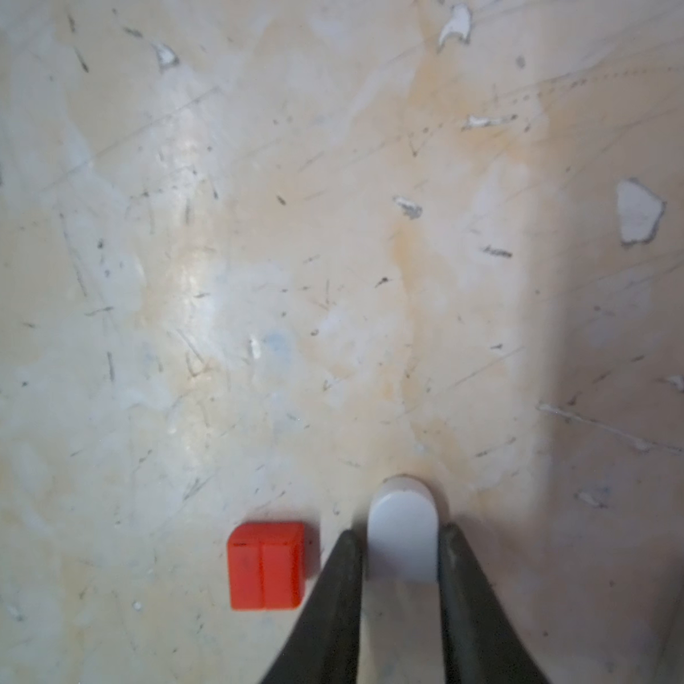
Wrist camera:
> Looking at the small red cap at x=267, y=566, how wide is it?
That'd be about 1.8 centimetres.
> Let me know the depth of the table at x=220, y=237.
Estimated at 8.6 centimetres.
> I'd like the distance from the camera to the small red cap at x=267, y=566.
It's roughly 9.1 centimetres from the lens.
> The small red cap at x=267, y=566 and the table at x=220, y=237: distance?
My estimate is 7.2 centimetres.
